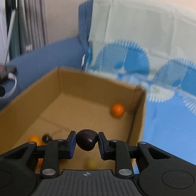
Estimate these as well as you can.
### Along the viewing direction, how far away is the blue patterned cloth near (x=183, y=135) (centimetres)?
I'd say 33.6 centimetres.

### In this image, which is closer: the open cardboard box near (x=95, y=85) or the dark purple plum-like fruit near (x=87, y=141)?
the dark purple plum-like fruit

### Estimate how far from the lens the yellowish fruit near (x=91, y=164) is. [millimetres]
Roughly 266 millimetres from the viewpoint.

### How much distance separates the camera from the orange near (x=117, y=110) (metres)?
About 0.360 metres.

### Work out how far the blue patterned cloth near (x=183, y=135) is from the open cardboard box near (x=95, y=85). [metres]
About 0.342 metres apart.

